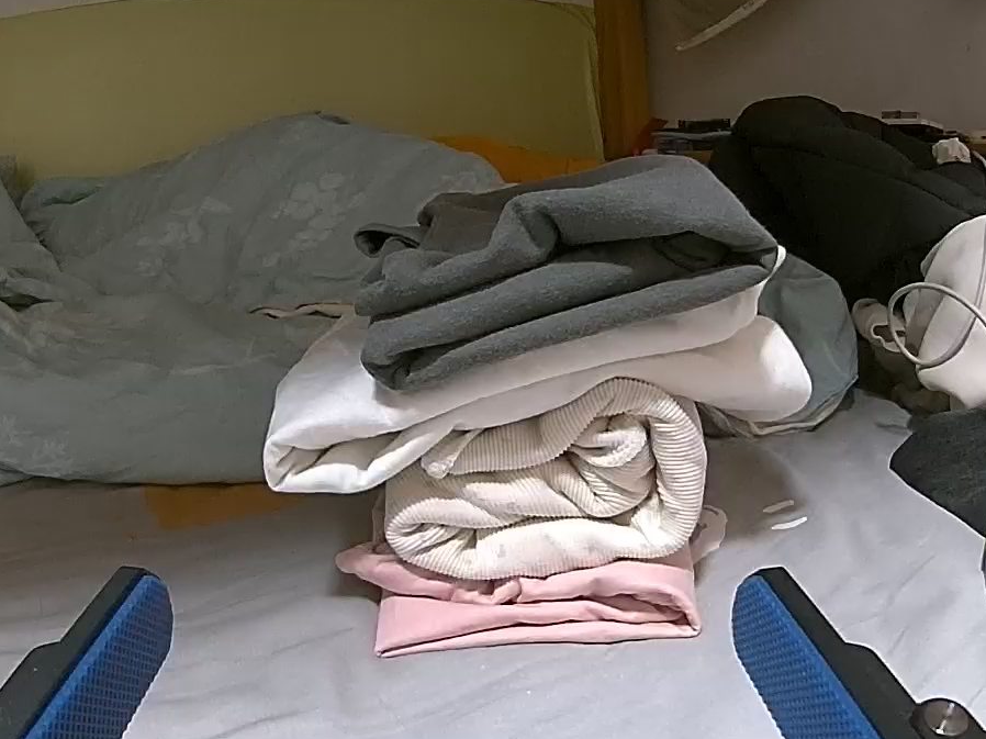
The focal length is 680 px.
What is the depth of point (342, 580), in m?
0.31
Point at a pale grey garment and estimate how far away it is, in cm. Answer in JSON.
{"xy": [799, 297], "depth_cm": 51.5}
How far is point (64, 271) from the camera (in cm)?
66.9
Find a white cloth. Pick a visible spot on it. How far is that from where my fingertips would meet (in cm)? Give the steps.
Where the fingertips would meet: at (460, 561), depth: about 12.9 cm
White cloth: at (598, 480), depth: about 26.3 cm
Forward = object depth - fingertip depth = 26.3 - 12.9 = 13.4 cm
Right of the fingertips: about 5.6 cm
Down from the fingertips: about 0.5 cm
Total distance = sqrt(forward^2 + right^2 + down^2) = sqrt(13.4^2 + 5.6^2 + 0.5^2) = 14.5 cm
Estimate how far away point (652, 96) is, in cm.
116.3
